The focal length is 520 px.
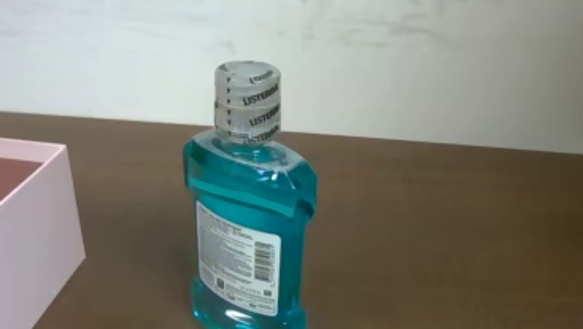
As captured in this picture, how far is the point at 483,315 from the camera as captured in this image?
1.183 feet

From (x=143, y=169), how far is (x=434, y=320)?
31.9 centimetres

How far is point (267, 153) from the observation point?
25.9 centimetres

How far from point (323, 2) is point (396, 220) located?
253mm

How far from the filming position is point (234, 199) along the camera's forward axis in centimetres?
26.4

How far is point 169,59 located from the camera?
60.0 cm

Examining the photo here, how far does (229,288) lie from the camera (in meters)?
0.294

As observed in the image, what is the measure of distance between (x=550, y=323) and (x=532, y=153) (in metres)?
0.325

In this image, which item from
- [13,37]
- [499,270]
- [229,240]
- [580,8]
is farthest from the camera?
[13,37]

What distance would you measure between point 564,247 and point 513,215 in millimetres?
58

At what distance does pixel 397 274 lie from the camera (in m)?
0.397

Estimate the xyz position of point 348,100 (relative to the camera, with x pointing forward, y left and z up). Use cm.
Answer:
(61.6, -6.9, 7.5)

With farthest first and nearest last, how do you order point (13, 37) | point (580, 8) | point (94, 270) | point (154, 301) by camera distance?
point (13, 37) → point (580, 8) → point (94, 270) → point (154, 301)

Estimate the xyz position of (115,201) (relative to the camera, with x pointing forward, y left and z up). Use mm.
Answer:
(470, 157, -33)

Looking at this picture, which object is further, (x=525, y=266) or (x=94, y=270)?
(x=525, y=266)

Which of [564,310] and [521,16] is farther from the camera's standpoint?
[521,16]

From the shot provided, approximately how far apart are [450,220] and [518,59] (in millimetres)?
233

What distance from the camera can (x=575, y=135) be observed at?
2.050 ft

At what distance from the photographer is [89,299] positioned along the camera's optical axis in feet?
1.163

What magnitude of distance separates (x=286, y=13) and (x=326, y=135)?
15.1 centimetres

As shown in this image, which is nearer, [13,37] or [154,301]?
[154,301]

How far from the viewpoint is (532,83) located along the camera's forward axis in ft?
1.956

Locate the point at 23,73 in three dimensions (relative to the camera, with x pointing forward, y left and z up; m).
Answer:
(0.615, 0.308, 0.104)
